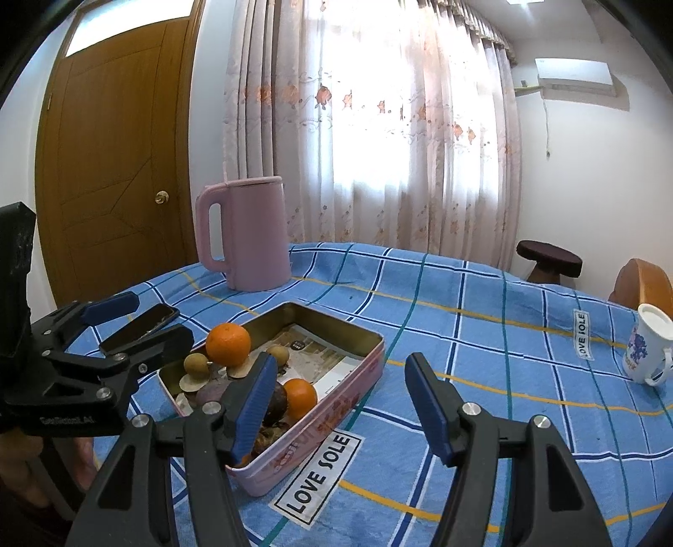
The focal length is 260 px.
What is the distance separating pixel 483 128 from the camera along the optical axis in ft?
4.895

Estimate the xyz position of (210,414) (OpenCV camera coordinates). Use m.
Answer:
(-0.043, 0.042, 0.071)

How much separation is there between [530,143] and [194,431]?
2797 mm

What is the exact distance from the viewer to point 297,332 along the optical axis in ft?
1.120

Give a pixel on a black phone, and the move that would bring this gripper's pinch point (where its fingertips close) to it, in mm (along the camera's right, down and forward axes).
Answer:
(140, 326), offset (-337, 25, 209)

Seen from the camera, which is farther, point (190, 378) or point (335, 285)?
point (335, 285)

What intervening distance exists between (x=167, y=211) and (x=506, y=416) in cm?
124.2

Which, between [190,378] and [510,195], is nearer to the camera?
[190,378]

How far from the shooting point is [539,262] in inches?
60.68

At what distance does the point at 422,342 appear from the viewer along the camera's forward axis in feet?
1.063

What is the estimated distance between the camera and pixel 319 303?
430mm

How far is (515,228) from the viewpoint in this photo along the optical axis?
6.408 feet

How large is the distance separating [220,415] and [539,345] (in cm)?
39.9

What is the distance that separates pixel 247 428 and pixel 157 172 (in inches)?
46.21

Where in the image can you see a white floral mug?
(648, 349)

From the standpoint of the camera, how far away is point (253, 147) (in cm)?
88.1

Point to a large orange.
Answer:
(228, 343)

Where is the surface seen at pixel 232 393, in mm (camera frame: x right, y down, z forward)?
(-40, 39, 86)

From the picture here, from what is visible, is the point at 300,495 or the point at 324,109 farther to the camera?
the point at 324,109

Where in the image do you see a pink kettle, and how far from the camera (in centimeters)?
[252, 235], 44.9 centimeters

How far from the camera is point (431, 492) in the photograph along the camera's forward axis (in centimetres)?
14.2

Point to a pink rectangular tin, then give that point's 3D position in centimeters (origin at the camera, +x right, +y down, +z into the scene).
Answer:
(361, 374), at (2.0, 7.6, 22.4)
